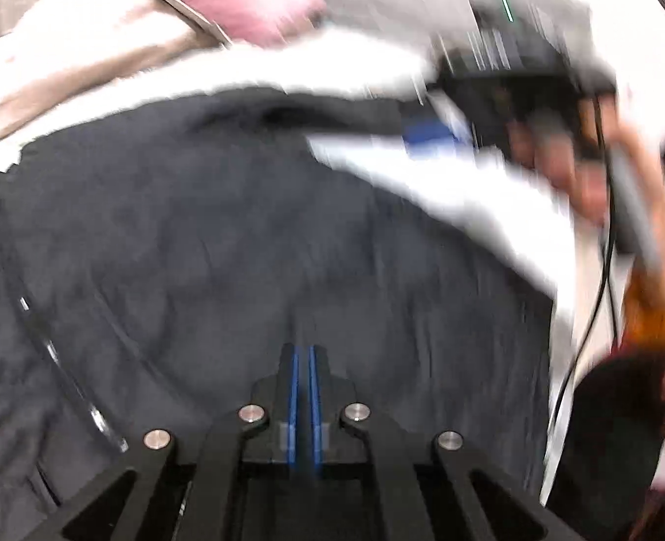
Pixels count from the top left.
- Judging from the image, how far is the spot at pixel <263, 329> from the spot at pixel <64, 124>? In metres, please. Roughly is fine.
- 0.53 m.
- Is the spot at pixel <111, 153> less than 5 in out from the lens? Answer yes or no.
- No.
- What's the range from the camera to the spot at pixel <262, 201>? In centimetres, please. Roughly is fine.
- 25 cm.
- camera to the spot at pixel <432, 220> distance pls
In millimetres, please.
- 269 mm.
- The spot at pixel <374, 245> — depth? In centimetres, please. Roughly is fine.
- 24 cm.
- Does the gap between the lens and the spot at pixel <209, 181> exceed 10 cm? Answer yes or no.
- Yes.
